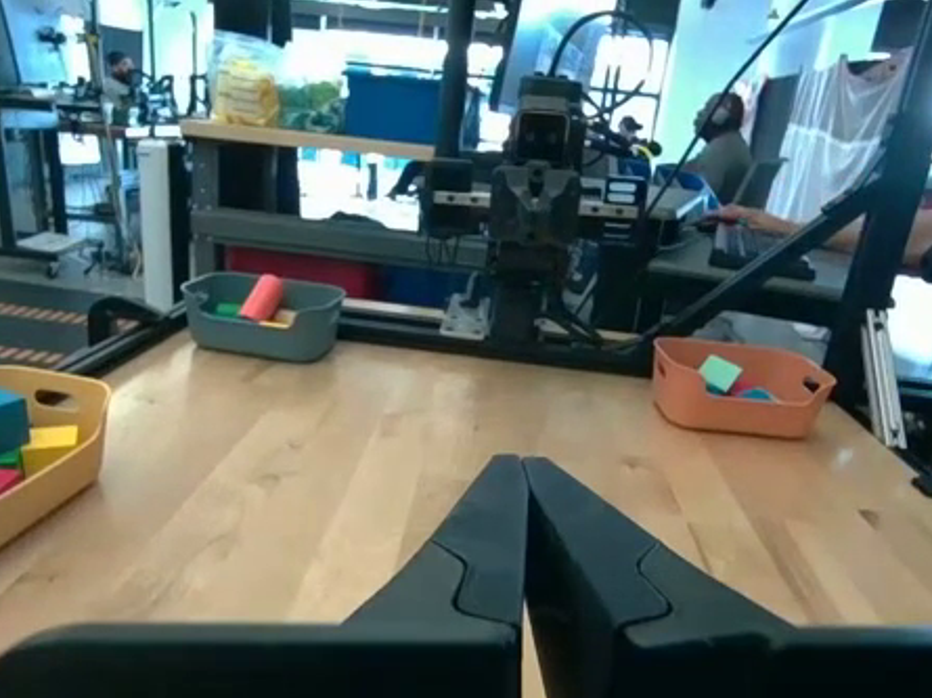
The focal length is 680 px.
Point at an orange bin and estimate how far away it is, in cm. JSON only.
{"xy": [782, 372], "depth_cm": 68.7}
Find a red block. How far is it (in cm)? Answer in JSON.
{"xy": [5, 476], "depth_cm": 37.8}
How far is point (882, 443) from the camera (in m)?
0.647
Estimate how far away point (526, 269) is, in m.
0.724
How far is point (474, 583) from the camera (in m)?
0.066
